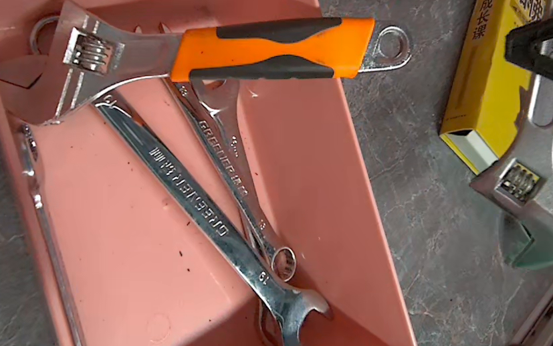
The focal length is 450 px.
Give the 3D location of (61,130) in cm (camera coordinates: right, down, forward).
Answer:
(-10.9, -2.1, 22.8)

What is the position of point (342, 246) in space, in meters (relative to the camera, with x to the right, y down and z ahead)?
(0.038, 0.038, 0.264)

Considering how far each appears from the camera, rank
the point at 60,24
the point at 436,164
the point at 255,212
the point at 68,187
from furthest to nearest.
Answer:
the point at 436,164 → the point at 255,212 → the point at 68,187 → the point at 60,24

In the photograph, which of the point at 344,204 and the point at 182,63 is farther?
the point at 344,204

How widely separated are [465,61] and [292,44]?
11.64 inches

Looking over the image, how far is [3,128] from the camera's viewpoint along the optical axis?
14.3 centimetres

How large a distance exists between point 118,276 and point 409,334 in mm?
154

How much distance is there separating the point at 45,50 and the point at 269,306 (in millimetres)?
176

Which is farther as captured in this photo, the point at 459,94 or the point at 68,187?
the point at 459,94

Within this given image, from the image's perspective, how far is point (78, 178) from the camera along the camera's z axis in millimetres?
232

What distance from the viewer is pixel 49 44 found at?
0.217 meters

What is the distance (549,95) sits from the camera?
0.871 ft

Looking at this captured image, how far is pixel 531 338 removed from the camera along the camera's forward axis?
482 millimetres

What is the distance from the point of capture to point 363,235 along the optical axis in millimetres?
251

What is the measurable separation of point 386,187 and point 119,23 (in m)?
0.237

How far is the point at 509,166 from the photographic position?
0.288 m

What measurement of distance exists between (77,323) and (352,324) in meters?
0.149

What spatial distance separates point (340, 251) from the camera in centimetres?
26.7

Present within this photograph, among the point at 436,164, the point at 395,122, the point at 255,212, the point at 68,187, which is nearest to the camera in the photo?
the point at 68,187

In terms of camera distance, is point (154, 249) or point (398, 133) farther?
point (398, 133)

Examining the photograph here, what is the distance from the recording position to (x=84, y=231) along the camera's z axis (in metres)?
0.233

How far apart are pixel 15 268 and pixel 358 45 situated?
0.192m

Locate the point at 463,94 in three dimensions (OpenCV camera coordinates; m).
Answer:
(0.177, -0.072, 0.422)
